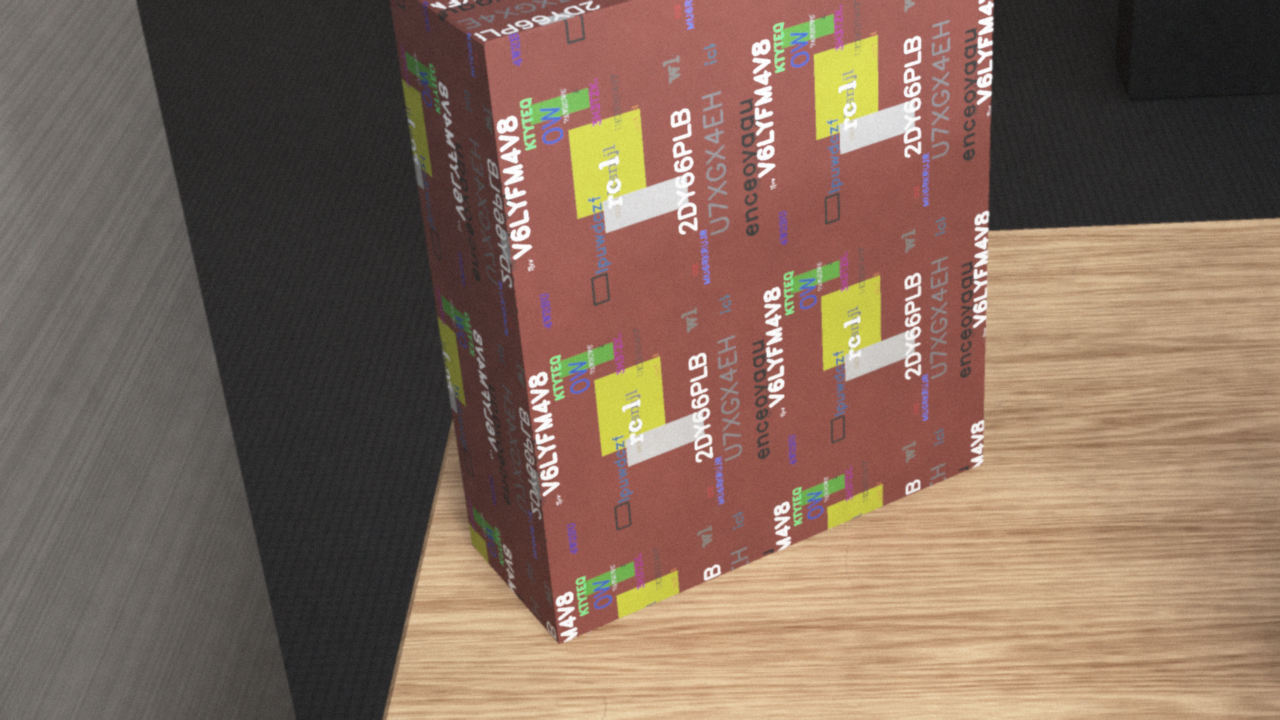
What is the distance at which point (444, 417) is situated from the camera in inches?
79.30

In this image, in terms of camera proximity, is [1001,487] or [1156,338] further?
[1156,338]

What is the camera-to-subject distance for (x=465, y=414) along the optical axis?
2.076 feet

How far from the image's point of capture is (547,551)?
605 mm

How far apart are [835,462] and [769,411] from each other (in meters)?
0.04

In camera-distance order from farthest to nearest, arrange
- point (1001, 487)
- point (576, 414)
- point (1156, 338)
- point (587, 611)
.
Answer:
point (1156, 338) → point (1001, 487) → point (587, 611) → point (576, 414)

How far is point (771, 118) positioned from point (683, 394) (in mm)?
91

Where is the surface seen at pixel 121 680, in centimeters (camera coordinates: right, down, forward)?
(-20.5, 12.7, 76.6)

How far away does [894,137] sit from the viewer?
0.60 metres

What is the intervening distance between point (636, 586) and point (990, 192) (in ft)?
5.88

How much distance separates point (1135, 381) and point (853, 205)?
18.1 centimetres

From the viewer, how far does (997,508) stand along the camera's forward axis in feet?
2.20

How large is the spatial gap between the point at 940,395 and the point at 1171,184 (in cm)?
176.7

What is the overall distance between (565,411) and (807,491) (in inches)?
4.25

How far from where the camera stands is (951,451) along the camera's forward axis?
68.1 cm

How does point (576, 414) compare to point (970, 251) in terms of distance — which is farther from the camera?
point (970, 251)

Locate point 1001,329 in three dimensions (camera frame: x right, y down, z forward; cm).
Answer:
(14.4, -1.2, 77.0)

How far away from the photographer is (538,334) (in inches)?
22.31

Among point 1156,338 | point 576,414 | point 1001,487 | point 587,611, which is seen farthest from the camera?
point 1156,338

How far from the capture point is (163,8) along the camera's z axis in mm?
3104

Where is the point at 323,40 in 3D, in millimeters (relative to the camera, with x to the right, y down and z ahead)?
(-479, -484, 2935)

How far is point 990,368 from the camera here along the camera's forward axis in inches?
29.38

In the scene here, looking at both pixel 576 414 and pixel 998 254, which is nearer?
pixel 576 414
